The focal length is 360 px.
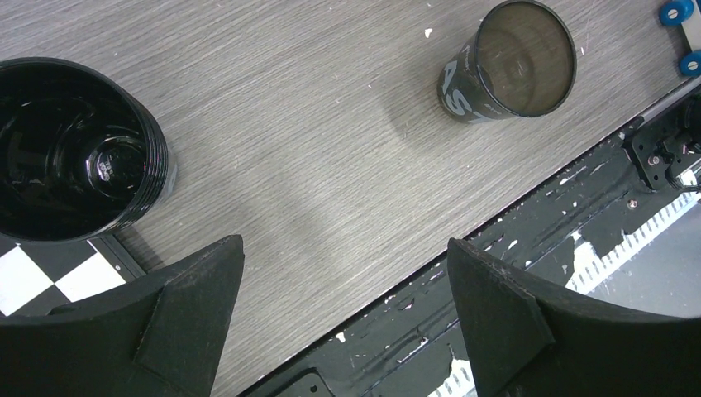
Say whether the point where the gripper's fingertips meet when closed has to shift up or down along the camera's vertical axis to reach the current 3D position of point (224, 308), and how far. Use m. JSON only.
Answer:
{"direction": "down", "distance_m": 0.021}

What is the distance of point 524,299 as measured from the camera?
8.4 centimetres

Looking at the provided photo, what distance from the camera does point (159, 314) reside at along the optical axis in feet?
0.275

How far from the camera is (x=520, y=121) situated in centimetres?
37.1

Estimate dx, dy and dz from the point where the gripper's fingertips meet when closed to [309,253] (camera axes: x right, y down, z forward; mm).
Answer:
(-34, 29, 169)

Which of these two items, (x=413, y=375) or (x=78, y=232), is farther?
(x=413, y=375)

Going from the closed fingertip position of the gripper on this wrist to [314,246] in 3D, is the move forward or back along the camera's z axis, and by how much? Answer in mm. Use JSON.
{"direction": "forward", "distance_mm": 170}

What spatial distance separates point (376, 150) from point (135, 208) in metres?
0.206

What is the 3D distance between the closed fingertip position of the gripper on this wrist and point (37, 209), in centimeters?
17.5

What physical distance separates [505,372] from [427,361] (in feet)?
0.886

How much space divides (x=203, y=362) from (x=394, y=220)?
24.7cm

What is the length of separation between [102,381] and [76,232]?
0.490 ft

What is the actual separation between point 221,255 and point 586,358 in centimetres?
10.6

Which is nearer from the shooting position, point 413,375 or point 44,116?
point 44,116

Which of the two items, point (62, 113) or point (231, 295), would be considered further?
point (62, 113)

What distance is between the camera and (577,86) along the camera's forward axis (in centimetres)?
38.8

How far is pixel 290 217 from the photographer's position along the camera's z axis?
1.033 ft

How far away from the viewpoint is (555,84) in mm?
283

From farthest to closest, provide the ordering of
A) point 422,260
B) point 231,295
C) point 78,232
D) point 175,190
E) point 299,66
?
point 422,260, point 299,66, point 175,190, point 78,232, point 231,295

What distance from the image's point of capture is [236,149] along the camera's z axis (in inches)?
11.99

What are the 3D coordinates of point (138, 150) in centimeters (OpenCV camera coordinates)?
(-15.6, -3.7, 26.1)

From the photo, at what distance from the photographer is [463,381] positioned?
34.8 centimetres

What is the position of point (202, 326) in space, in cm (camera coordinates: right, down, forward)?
(-4.5, 3.8, 10.8)

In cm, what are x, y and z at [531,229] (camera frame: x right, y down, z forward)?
(19.0, 3.0, 37.2)

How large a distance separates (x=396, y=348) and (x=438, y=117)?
0.225 m

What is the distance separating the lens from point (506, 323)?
0.094 metres

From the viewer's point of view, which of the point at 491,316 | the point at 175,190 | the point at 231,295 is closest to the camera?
the point at 491,316
